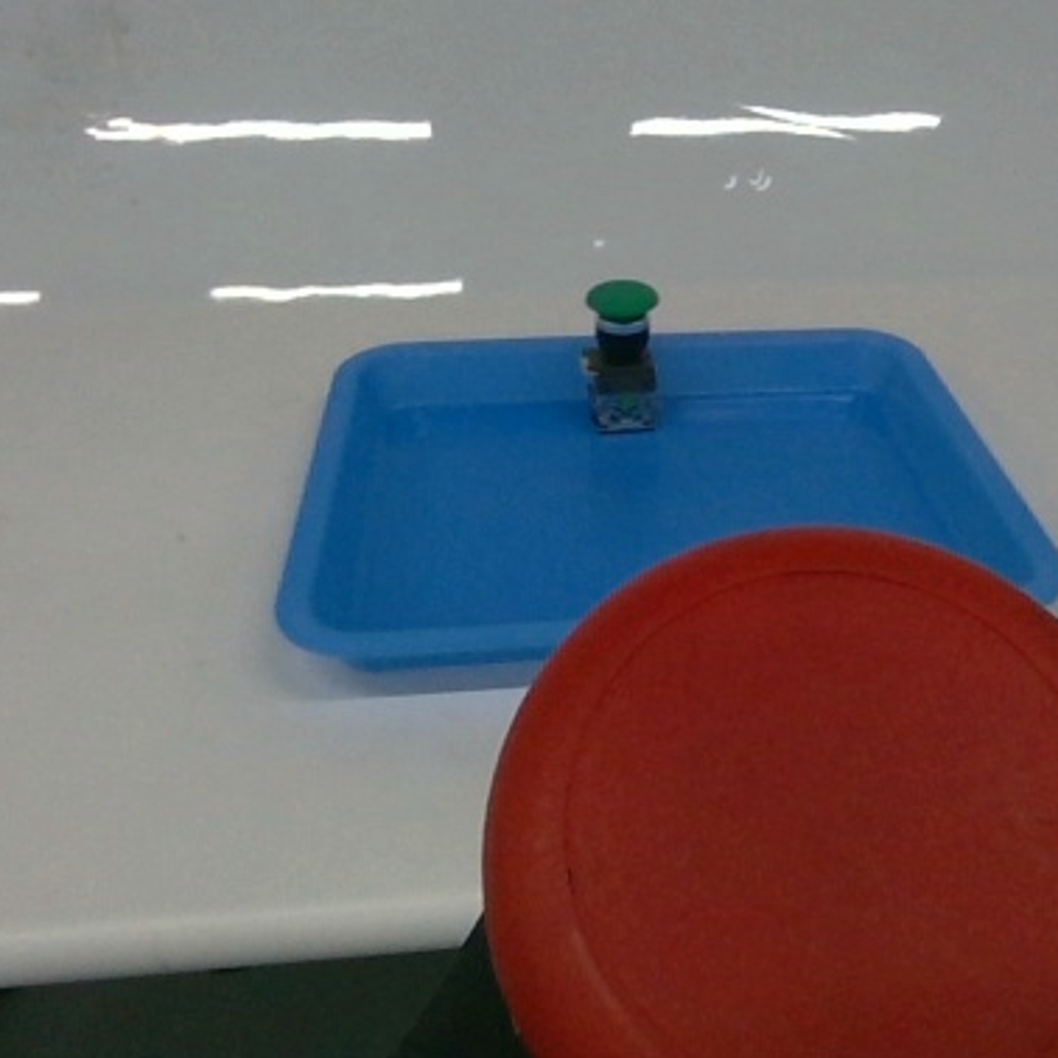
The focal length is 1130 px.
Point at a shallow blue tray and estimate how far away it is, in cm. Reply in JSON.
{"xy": [471, 519], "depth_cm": 54.0}
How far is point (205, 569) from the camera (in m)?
0.51
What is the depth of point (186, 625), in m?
0.47
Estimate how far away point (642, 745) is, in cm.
6.2
